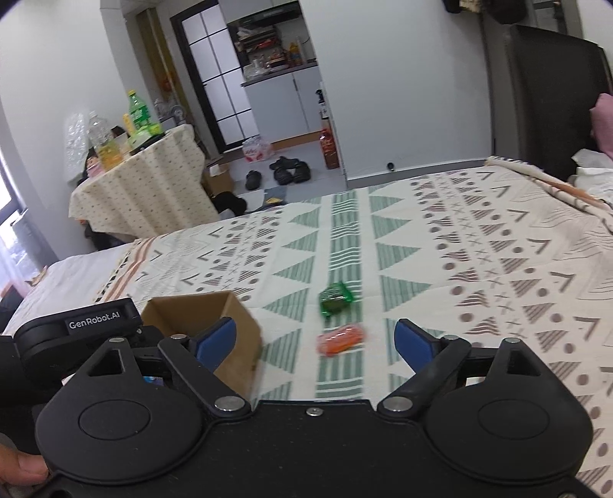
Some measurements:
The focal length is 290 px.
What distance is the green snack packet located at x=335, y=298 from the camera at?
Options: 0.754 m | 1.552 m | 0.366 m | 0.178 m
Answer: 0.366 m
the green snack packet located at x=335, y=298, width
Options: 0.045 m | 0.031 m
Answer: 0.045 m
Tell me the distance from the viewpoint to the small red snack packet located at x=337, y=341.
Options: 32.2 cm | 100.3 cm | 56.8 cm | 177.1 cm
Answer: 32.2 cm
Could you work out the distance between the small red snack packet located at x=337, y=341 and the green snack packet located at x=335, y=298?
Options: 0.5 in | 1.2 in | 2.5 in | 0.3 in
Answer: 2.5 in
